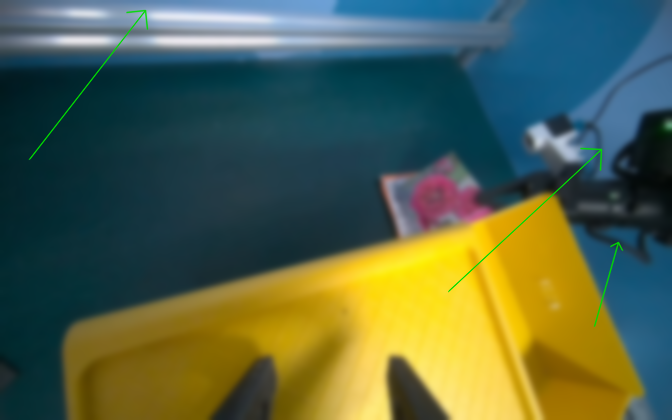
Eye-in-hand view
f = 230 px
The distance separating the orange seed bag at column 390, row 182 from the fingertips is 0.348 m.
